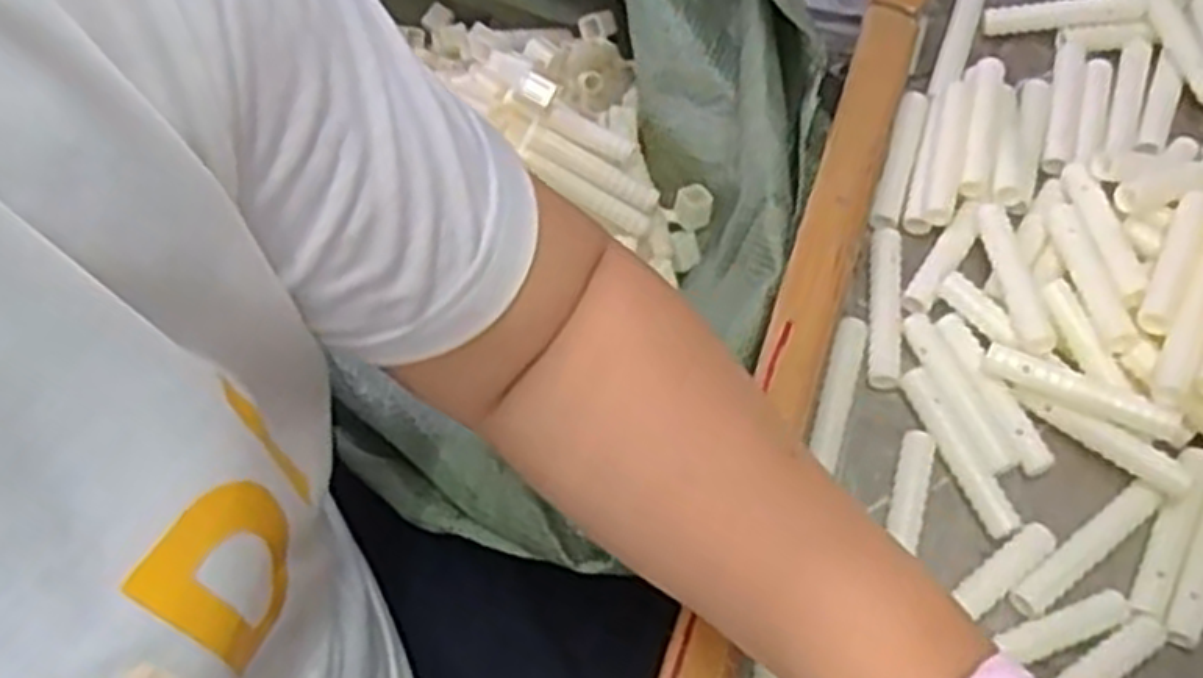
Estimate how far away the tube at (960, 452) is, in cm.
46.5
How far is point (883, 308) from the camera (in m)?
0.496
